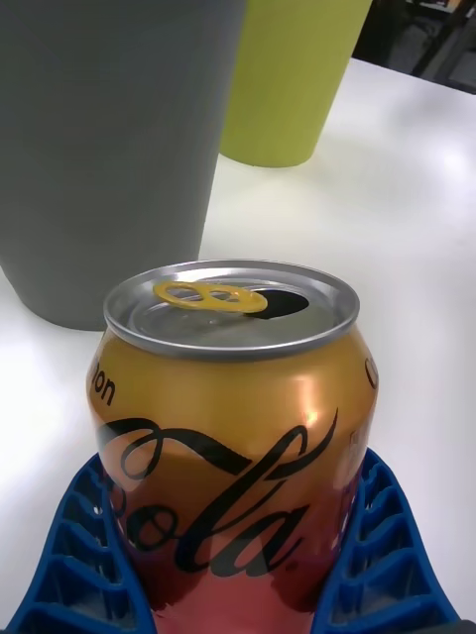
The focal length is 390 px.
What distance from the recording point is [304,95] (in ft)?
1.45

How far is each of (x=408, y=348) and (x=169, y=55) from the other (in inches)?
11.16

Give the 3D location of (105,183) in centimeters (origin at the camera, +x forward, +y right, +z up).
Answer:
(20.3, -6.8, 7.1)

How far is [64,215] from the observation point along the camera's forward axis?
0.21 metres

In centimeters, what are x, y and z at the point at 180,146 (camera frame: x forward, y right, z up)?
(20.9, -3.0, 9.3)

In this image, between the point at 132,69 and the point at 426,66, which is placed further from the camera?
the point at 426,66

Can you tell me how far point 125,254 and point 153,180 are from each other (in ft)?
0.18

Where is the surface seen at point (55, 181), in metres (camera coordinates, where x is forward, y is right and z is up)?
(0.195, -0.091, 0.069)

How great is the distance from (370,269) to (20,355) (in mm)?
326

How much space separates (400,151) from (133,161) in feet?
1.75

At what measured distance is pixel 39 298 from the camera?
11.04 inches

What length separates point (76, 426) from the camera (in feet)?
0.83

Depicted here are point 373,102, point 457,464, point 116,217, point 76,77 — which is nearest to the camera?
point 76,77

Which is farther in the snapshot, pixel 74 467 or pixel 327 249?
pixel 327 249

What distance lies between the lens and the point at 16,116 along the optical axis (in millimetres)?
167

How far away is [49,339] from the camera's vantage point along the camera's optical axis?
293 millimetres

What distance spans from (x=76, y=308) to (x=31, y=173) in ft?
0.37

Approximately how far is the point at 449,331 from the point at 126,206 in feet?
1.00

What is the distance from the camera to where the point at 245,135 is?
1.567 feet

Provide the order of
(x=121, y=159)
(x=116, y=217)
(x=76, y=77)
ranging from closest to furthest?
(x=76, y=77) < (x=121, y=159) < (x=116, y=217)

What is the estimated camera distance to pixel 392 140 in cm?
61.9

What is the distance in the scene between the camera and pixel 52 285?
26.2 cm

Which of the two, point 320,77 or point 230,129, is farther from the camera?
point 230,129
